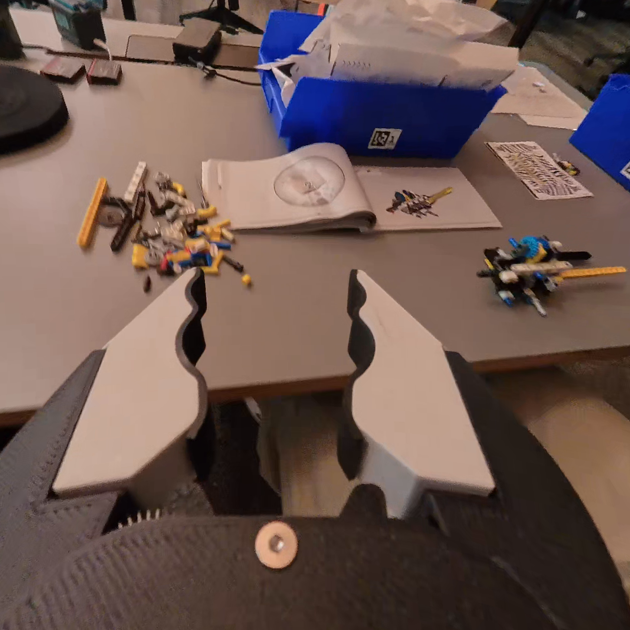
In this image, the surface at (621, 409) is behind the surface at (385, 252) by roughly 87.0cm.
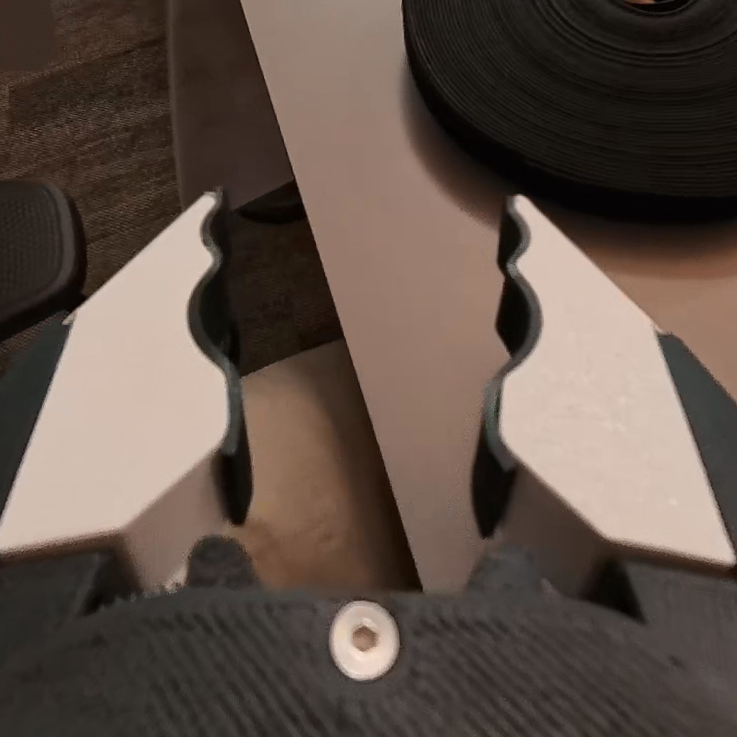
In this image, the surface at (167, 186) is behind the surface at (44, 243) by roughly 85.0cm.
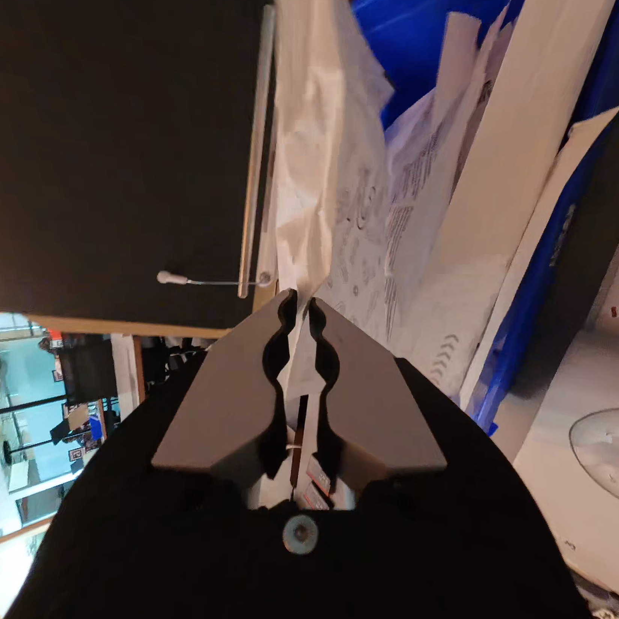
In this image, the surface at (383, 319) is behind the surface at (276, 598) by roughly 16.7cm.
